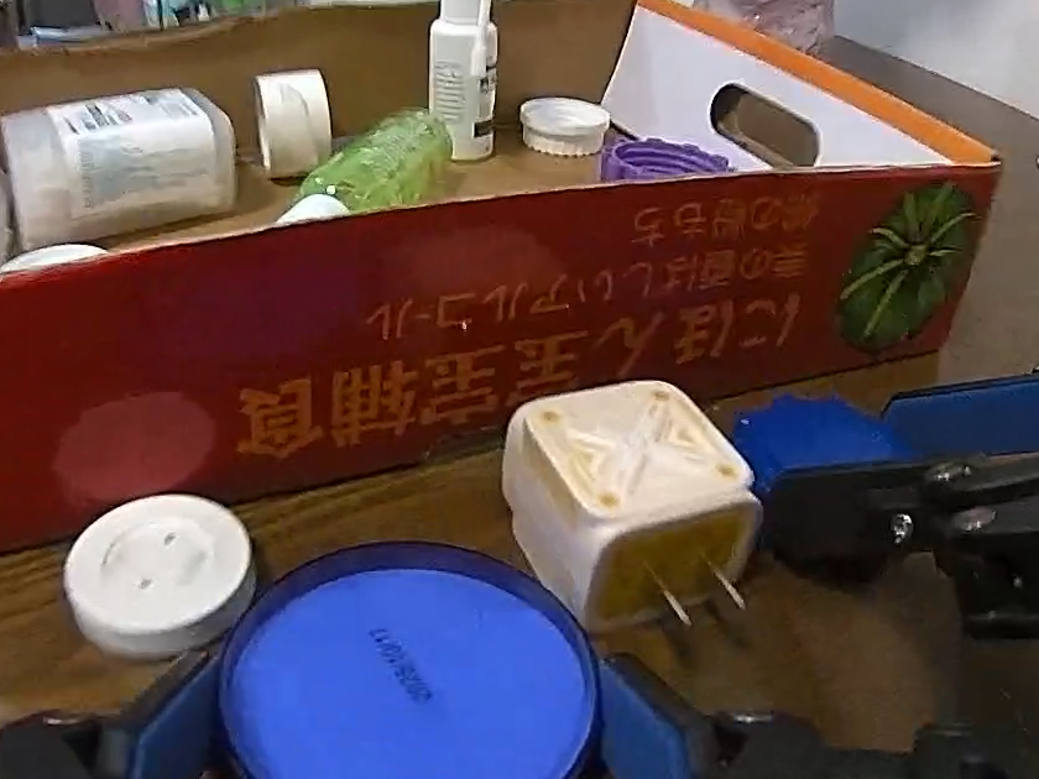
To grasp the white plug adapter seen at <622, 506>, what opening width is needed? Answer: about 2.0 inches
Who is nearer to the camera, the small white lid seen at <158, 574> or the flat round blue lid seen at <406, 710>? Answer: the flat round blue lid
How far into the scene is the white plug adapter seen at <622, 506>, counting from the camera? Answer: about 6.6 inches
